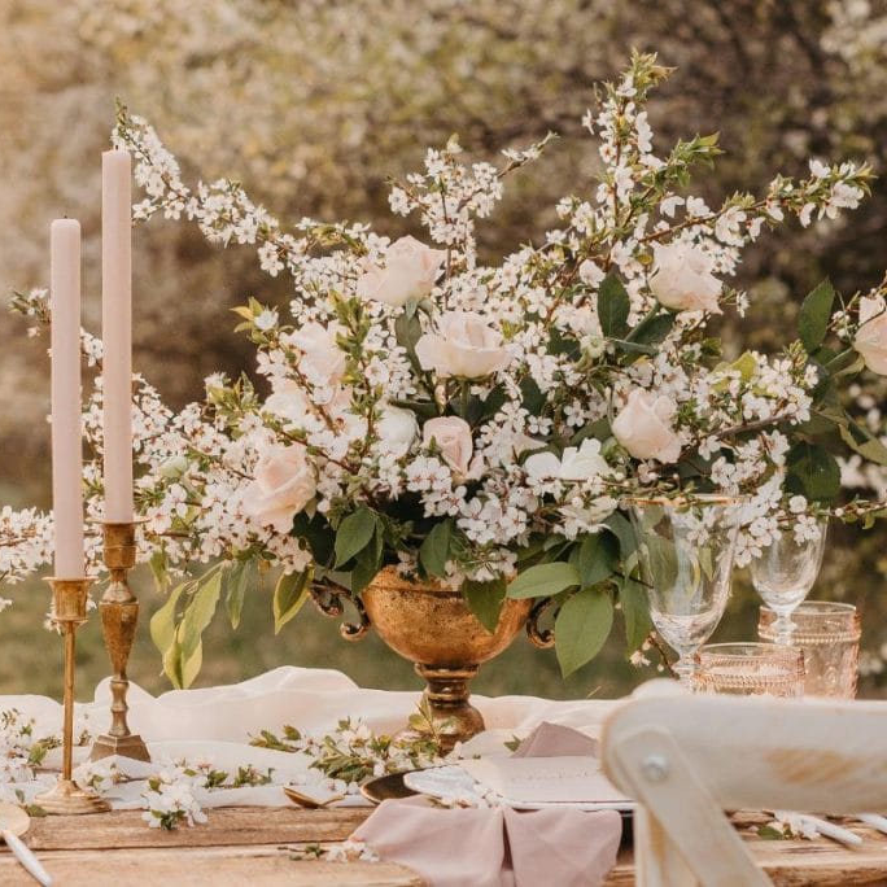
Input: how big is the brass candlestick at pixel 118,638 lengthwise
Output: 0.16 metres
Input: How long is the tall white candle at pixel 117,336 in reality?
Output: 0.25 metres
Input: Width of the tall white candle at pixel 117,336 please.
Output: 0.02 metres
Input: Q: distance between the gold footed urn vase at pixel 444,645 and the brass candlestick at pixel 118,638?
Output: 0.25 metres
